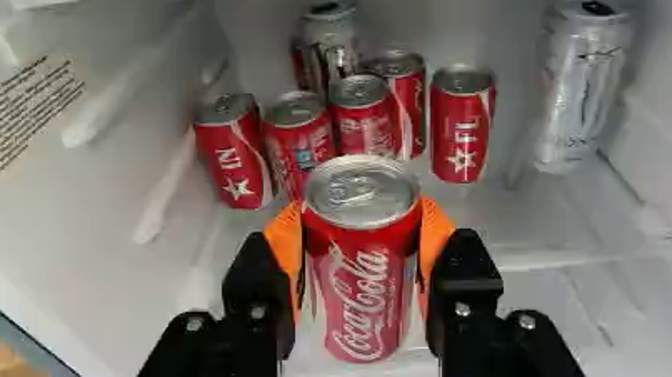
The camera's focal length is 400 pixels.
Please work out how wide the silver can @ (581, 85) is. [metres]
About 0.055m.

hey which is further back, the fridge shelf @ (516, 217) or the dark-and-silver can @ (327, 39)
The fridge shelf lies farther out.

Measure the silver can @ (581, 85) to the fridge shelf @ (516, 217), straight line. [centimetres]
25.8cm or so.

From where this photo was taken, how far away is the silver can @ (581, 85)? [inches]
Close to 12.6in.

